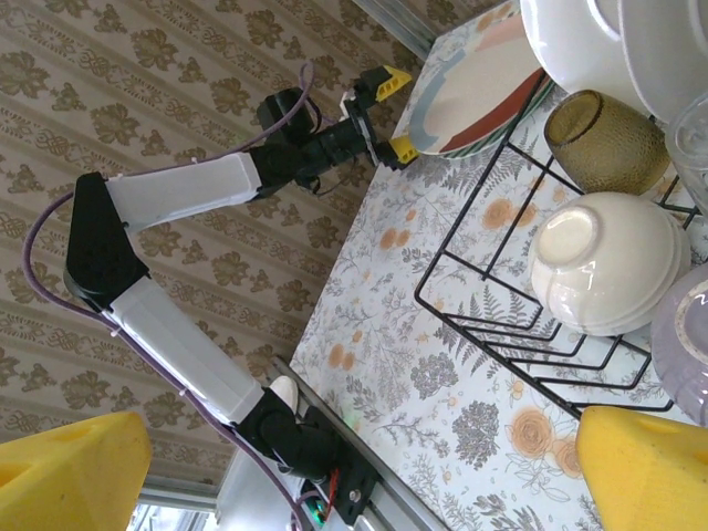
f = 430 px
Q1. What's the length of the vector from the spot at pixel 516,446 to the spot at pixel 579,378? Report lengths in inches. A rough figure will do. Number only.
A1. 3

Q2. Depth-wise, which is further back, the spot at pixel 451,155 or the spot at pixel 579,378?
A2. spot at pixel 451,155

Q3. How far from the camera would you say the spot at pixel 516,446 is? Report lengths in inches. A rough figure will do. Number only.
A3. 15

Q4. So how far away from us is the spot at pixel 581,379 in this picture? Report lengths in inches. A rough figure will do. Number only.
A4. 14

